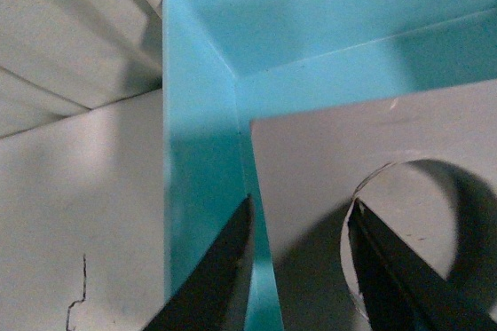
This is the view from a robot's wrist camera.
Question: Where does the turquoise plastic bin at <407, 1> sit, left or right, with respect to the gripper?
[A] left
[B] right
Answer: [B] right

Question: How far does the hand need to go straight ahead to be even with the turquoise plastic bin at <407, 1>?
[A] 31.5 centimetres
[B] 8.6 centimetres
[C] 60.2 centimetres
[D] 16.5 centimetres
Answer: [D] 16.5 centimetres

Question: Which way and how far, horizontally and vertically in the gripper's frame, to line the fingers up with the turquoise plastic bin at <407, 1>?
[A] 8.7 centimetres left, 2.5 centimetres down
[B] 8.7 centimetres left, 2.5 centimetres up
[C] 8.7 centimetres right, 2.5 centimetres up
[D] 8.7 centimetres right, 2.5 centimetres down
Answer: [C] 8.7 centimetres right, 2.5 centimetres up

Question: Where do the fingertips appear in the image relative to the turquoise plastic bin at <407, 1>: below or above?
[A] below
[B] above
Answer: [A] below

